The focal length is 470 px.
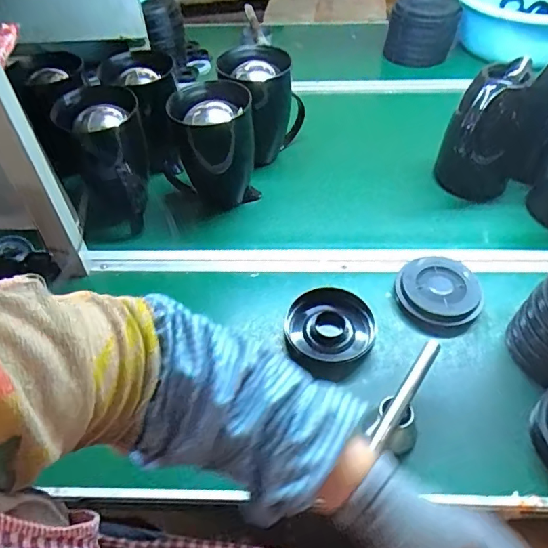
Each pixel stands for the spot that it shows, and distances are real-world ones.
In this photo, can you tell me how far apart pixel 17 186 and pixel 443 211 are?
0.690 m

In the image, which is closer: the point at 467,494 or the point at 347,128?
the point at 467,494

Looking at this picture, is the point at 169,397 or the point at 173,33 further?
the point at 173,33

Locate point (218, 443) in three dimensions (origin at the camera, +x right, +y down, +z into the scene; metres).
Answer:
(-0.040, 0.121, 0.340)

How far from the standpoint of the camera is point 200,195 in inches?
35.40

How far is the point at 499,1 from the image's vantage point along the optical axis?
1.277 meters

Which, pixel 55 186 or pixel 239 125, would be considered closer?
pixel 55 186

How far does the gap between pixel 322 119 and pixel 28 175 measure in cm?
57.9

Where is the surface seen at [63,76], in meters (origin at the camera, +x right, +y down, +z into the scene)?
(-0.354, -0.331, 0.792)

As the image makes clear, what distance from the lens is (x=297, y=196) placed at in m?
0.859

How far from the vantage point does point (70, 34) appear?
1.000 m

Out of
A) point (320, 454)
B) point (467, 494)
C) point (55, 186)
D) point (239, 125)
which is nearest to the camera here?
point (320, 454)

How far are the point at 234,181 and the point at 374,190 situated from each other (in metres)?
0.259

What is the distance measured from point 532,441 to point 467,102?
51.5cm

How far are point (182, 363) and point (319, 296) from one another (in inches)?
14.17

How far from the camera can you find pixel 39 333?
272 millimetres

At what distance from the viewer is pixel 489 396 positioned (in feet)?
2.036

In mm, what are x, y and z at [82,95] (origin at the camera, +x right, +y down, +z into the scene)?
(-305, -285, 753)

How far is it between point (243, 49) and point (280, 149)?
19.2 centimetres

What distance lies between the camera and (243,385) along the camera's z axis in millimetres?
352

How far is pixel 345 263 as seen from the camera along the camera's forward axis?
2.460 ft

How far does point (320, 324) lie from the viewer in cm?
67.5

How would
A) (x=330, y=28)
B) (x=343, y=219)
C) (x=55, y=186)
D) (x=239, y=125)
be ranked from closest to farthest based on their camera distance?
1. (x=55, y=186)
2. (x=239, y=125)
3. (x=343, y=219)
4. (x=330, y=28)
